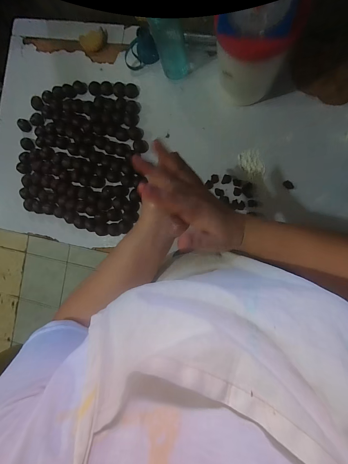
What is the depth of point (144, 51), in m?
0.615
